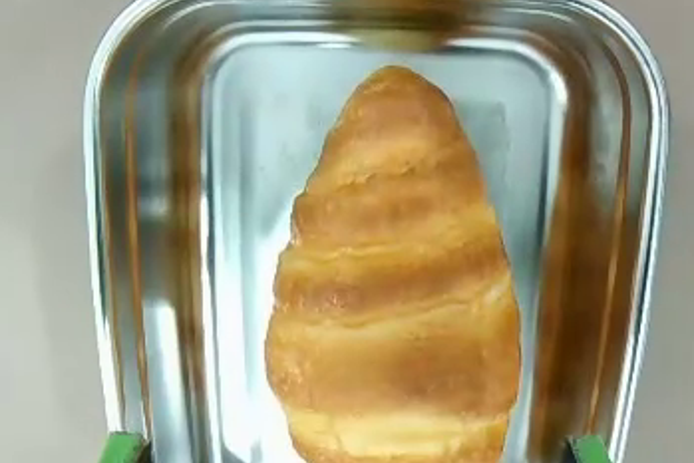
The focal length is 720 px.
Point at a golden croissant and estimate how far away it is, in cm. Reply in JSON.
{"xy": [394, 312], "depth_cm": 16.7}
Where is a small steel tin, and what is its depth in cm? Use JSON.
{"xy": [116, 235], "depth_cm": 16.7}
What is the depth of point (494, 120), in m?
0.20
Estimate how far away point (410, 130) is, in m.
0.17
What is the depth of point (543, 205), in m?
0.20
